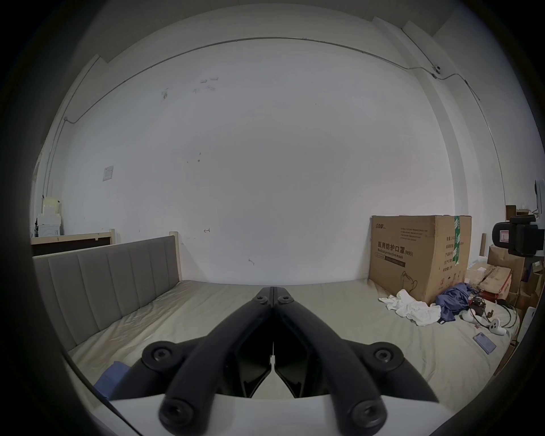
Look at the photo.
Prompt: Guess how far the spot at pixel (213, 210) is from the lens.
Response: 112.8 cm.

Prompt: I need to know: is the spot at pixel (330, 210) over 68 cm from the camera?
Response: Yes.

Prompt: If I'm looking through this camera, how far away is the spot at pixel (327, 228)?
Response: 111.4 cm.

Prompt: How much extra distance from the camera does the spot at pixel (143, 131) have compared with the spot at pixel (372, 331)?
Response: 65.6 cm.

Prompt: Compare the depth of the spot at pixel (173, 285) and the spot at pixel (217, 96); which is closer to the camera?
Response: The spot at pixel (173, 285).

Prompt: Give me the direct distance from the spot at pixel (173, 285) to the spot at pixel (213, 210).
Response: 63.7 cm.

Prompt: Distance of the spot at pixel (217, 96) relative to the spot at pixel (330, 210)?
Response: 140.5 cm.

